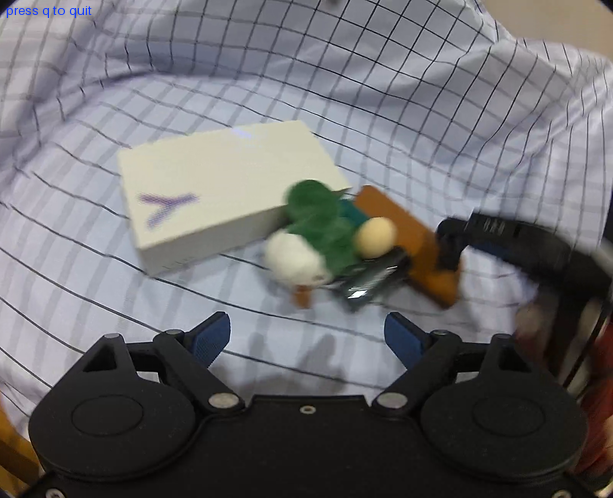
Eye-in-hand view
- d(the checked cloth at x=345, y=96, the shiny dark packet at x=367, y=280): 27.7 cm
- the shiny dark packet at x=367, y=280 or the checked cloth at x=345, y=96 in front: the shiny dark packet
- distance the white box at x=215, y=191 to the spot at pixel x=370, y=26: 30.7 cm
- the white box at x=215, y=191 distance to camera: 19.6 cm
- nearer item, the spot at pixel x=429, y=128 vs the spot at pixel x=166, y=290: the spot at pixel x=166, y=290
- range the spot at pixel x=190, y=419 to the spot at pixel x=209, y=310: 16.0 cm
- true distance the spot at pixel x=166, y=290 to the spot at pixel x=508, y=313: 37.8 cm
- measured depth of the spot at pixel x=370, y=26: 28.5 cm
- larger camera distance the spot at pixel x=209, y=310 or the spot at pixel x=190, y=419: the spot at pixel x=209, y=310
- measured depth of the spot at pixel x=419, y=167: 39.0 cm
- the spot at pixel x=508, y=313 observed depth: 29.2 cm
